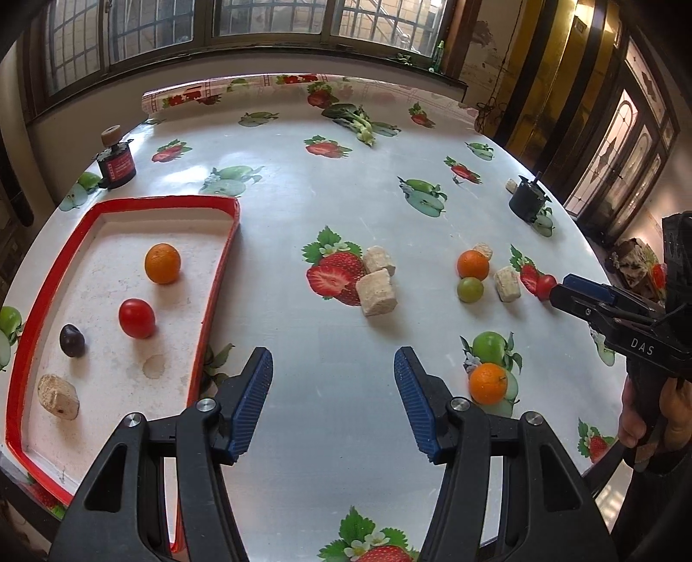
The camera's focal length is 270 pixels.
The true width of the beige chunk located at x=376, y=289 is 2.9 centimetres.
